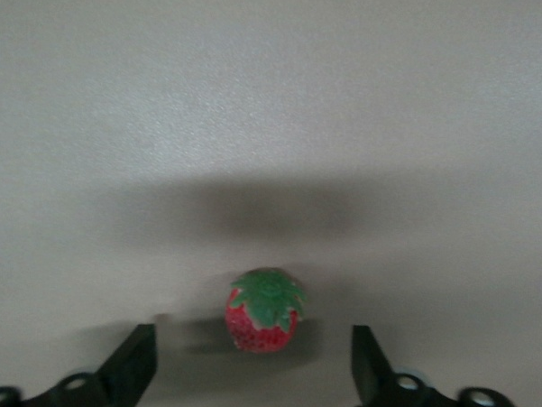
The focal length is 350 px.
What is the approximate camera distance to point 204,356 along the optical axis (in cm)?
15.8

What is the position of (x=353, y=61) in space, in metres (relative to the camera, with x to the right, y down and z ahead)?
(0.036, -0.061, 0.149)

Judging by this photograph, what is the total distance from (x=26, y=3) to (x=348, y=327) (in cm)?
19.2

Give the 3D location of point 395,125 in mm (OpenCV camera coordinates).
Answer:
(55, -34, 152)

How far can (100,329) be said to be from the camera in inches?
6.09

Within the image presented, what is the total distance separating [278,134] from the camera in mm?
150

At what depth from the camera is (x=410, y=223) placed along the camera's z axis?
0.16 metres

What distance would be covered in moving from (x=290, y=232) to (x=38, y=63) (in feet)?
0.41

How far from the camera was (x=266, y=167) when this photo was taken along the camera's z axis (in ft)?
0.50

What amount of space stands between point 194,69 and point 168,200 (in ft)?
0.19

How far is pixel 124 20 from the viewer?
0.468 feet

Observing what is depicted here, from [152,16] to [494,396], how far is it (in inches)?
6.98

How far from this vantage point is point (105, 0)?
0.14m

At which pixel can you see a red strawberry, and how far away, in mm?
[264,310], 140 mm

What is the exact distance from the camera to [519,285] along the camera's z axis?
16.2 centimetres
